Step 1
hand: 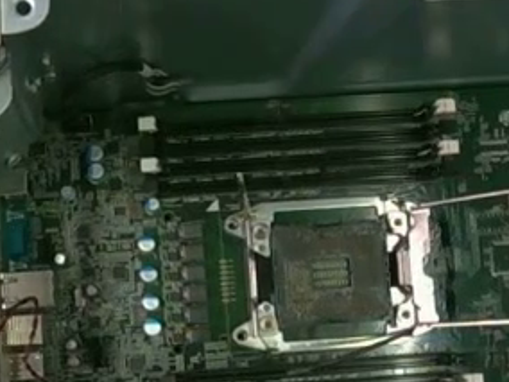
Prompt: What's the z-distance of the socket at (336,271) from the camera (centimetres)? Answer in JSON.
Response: {"estimate_cm": 36.8}

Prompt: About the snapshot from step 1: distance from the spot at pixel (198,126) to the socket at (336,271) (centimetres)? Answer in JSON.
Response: {"estimate_cm": 10.1}

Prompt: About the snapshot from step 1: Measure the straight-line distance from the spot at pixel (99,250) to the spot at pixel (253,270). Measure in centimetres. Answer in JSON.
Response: {"estimate_cm": 7.8}

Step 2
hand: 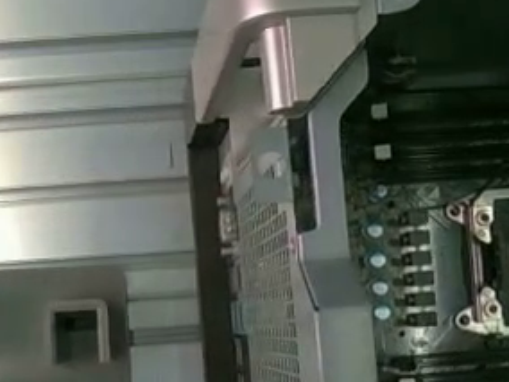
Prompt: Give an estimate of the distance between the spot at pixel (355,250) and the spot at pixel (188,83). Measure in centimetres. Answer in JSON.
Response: {"estimate_cm": 11.9}

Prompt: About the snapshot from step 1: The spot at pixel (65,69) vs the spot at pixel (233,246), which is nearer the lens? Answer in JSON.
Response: {"estimate": "spot at pixel (65,69)"}

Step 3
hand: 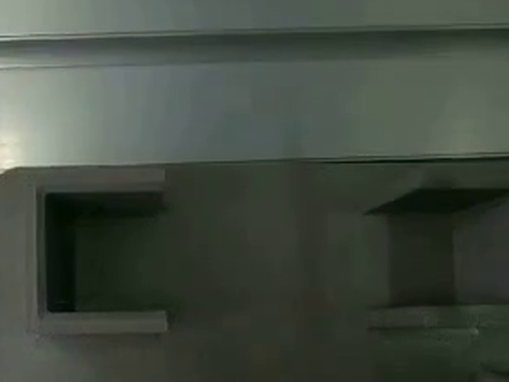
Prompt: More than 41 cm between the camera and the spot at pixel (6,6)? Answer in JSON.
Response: {"estimate": false}

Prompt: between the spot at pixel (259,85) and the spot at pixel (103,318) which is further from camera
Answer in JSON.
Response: {"estimate": "spot at pixel (259,85)"}

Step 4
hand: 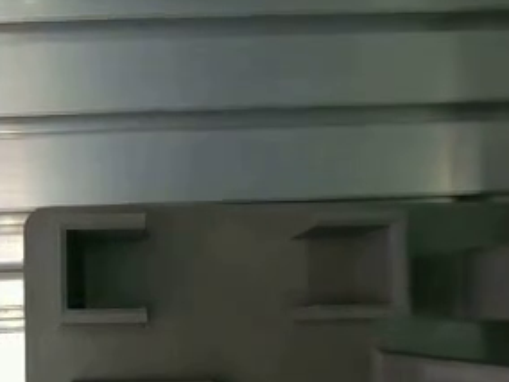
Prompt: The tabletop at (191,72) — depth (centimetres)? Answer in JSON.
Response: {"estimate_cm": 30.7}

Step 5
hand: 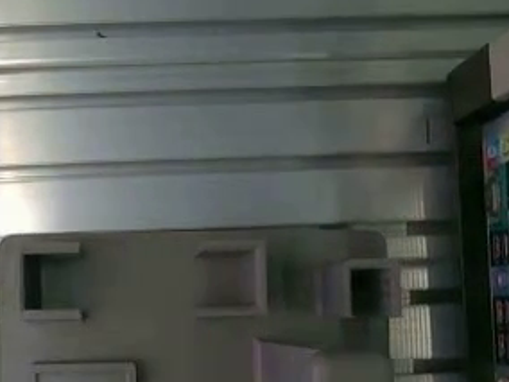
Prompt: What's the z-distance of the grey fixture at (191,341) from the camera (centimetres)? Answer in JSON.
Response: {"estimate_cm": 38.4}

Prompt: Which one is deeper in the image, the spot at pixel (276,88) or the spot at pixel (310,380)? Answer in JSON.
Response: {"estimate": "spot at pixel (276,88)"}

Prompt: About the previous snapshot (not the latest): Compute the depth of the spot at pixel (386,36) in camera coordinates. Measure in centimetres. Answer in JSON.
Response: {"estimate_cm": 32.7}

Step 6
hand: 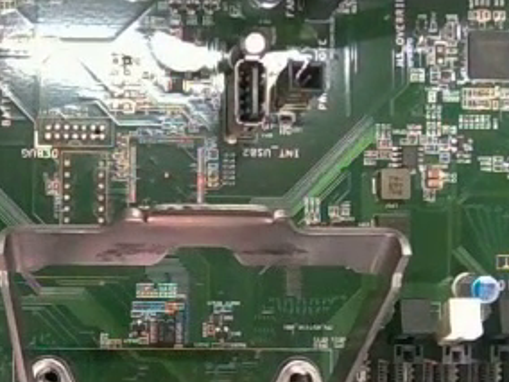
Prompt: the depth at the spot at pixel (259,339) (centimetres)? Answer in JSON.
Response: {"estimate_cm": 15.9}

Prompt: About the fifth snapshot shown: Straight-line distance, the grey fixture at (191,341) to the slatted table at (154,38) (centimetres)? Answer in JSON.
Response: {"estimate_cm": 17.3}

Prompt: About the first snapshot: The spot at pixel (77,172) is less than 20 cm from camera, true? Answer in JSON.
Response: {"estimate": false}

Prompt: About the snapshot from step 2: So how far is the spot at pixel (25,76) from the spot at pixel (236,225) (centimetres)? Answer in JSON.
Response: {"estimate_cm": 14.4}

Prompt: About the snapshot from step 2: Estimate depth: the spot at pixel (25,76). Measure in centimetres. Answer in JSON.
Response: {"estimate_cm": 37.8}

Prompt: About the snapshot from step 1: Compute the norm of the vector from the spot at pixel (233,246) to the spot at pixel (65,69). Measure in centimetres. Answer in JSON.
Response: {"estimate_cm": 12.2}

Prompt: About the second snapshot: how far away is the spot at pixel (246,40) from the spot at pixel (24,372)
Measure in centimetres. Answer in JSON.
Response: {"estimate_cm": 20.7}

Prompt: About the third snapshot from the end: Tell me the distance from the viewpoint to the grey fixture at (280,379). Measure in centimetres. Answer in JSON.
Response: {"estimate_cm": 28.7}

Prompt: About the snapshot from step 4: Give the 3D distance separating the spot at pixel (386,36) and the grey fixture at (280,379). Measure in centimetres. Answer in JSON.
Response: {"estimate_cm": 15.2}

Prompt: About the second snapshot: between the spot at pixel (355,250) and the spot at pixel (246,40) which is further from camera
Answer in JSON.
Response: {"estimate": "spot at pixel (355,250)"}

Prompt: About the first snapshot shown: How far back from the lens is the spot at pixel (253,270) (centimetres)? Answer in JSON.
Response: {"estimate_cm": 35.7}

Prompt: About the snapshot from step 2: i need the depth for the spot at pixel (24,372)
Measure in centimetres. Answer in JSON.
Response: {"estimate_cm": 34.3}

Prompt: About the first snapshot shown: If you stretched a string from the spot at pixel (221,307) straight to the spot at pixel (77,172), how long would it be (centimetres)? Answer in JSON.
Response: {"estimate_cm": 9.9}

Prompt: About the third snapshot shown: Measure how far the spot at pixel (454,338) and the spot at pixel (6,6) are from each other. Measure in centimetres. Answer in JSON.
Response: {"estimate_cm": 16.4}

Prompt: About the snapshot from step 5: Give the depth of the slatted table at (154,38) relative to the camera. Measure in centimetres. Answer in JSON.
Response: {"estimate_cm": 41.6}

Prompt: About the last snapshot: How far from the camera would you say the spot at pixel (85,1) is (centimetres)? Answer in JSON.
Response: {"estimate_cm": 16.3}

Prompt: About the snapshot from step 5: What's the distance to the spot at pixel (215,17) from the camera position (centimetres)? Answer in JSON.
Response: {"estimate_cm": 42.5}

